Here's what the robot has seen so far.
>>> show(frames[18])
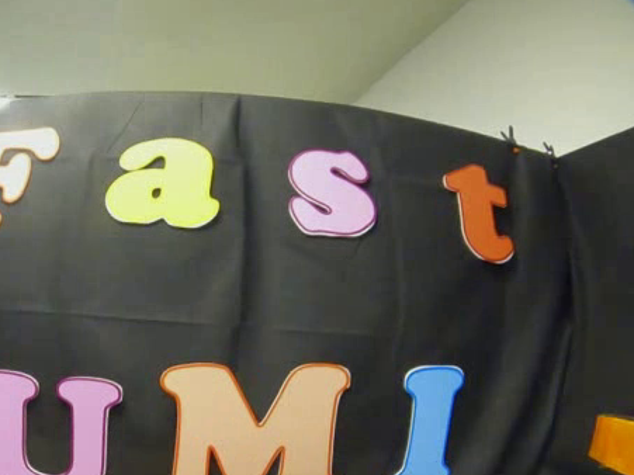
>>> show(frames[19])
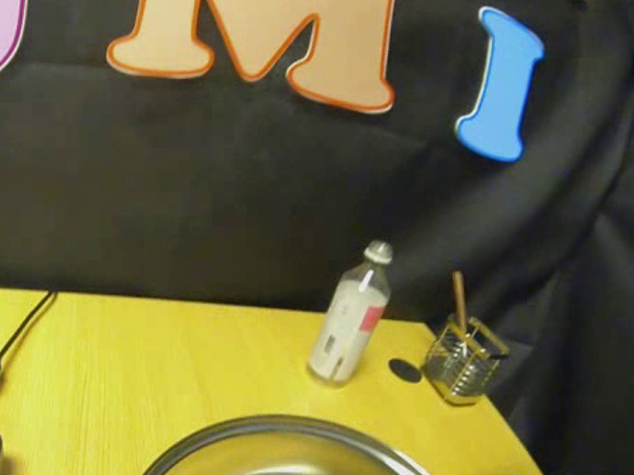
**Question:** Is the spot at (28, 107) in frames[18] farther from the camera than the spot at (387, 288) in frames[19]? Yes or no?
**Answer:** yes

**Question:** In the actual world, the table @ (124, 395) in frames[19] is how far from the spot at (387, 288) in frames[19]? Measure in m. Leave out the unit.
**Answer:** 0.314

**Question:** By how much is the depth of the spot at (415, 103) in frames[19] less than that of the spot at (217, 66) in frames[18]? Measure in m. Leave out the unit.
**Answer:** 1.675

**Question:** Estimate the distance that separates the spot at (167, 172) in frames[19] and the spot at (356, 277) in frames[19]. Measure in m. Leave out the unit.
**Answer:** 0.258

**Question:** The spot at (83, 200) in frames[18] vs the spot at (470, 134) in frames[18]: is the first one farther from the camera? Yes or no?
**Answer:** no

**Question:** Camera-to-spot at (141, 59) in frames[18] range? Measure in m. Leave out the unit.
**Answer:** 2.098

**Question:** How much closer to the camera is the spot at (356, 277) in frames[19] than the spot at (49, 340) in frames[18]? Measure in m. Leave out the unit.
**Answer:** 0.178

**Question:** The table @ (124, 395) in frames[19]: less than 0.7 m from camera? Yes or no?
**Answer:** yes

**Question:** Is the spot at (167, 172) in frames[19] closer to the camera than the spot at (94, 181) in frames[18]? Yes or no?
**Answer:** yes

